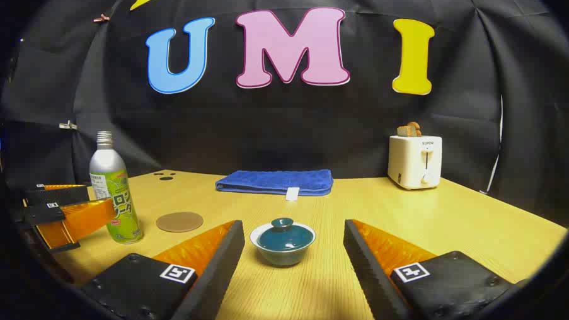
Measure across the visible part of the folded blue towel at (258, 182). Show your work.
Physical span ≈ 36.9 cm
Edges: (215, 182), (333, 182)
Span in the image = 333 − 215 = 118 px
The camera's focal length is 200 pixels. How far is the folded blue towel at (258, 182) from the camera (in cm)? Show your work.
Depth = focal length × physical span / span in the image = 200 × 36.9 / 118 = 62.5 cm
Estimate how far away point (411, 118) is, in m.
0.639
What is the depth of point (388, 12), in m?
0.519
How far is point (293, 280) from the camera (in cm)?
18.7
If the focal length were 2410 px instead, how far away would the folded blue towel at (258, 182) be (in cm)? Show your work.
Depth = focal length × physical span / span in the image = 2410 × 36.9 / 118 = 753.6 cm
